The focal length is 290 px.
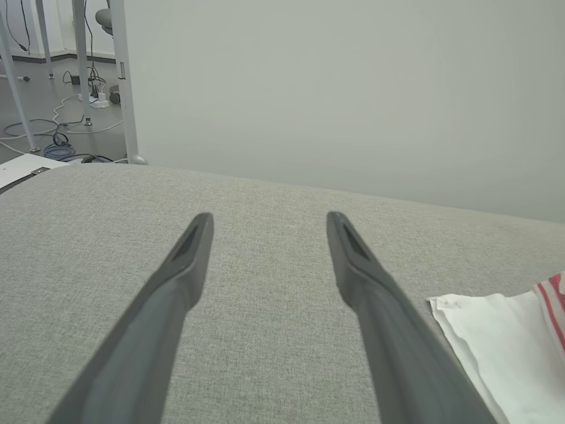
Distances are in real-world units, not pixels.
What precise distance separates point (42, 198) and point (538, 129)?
87.8 centimetres

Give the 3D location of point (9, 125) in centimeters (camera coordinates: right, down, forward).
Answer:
(-127.7, -40.3, 119.3)

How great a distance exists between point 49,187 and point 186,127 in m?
0.337

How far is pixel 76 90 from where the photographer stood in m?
1.759

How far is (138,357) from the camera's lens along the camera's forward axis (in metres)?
0.057

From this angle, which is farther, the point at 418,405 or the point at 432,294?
the point at 432,294

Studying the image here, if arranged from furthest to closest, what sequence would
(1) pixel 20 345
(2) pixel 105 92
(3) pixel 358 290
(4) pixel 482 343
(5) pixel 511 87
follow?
(2) pixel 105 92 > (5) pixel 511 87 > (4) pixel 482 343 > (1) pixel 20 345 > (3) pixel 358 290

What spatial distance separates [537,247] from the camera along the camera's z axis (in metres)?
0.408

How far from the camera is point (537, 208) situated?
2.354 feet

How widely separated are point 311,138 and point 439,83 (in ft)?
0.852

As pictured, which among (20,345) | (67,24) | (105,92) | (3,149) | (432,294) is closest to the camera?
(20,345)

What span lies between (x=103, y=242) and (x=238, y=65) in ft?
1.426

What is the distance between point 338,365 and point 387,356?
17.1 cm

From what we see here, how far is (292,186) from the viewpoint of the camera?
0.435 meters

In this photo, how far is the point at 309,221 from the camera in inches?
13.84

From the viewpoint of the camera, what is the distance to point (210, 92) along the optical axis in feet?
1.902

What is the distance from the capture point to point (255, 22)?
50.5 centimetres

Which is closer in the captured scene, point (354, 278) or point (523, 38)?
point (354, 278)

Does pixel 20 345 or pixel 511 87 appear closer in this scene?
pixel 20 345

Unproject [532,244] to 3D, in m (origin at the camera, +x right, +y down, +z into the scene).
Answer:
(0.341, 0.044, 0.412)

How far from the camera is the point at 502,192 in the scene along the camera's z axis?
0.695 m

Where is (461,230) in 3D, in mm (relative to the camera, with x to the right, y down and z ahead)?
(240, 24, 404)

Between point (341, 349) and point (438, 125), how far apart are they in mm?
550
